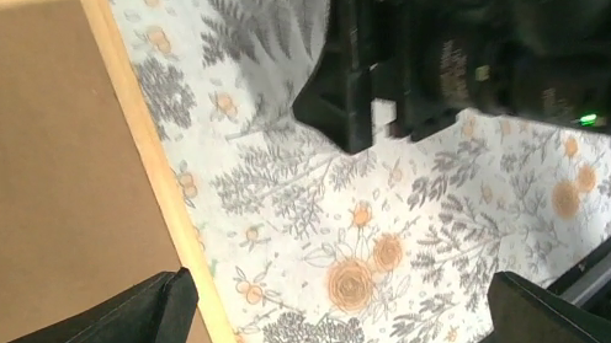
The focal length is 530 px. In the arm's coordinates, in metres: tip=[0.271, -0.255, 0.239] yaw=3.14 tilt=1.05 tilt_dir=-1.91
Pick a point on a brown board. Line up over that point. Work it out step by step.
Brown board: at (4, 212)
Where the gripper would land: (172, 265)
Gap right in the image ≈ -0.092 m
Gap up in the image ≈ 0.029 m
Image right, in the arm's axes = (cos(yaw), sin(yaw)) = (cos(3.14), sin(3.14)) = (-1.000, 0.002)
Image up, in the arm's axes = (-sin(yaw), cos(yaw)) = (-0.002, -1.000)
Move = gap right * image right + gap up * image up = -0.092 * (-1.000, 0.002) + 0.029 * (-0.002, -1.000) = (0.092, -0.029) m
Goal = tip + move = (0.271, -0.255) + (0.092, -0.029) = (0.363, -0.284) m
Distance to move = sqrt(0.092^2 + (-0.029)^2) = 0.096 m
Lined up before moving (within 0.02 m)? 0.096 >= 0.02, so no
